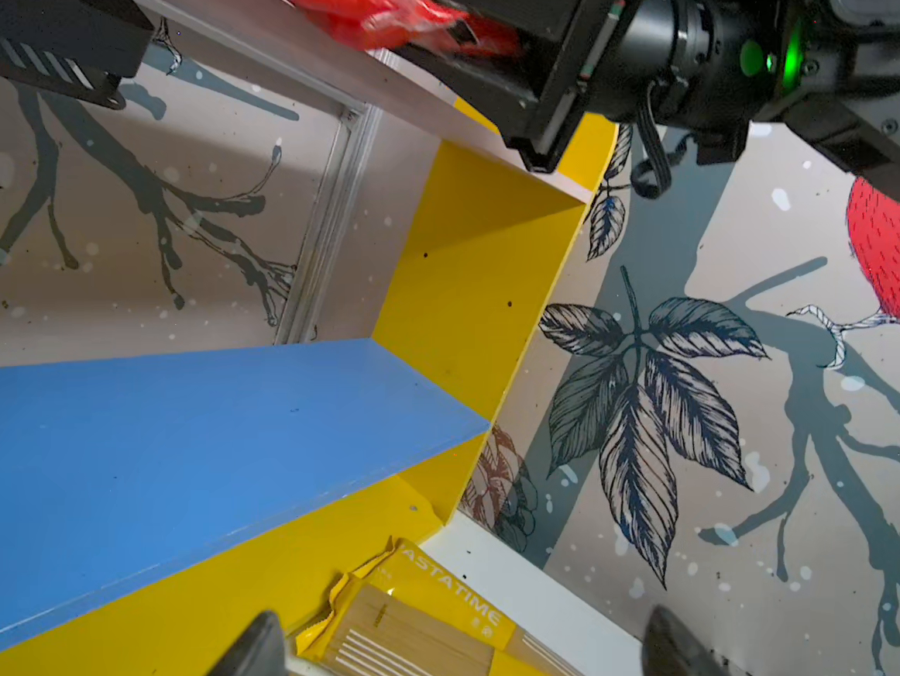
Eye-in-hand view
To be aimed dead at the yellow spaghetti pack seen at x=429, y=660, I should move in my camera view down.
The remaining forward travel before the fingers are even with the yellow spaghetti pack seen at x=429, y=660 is 21.4 cm.
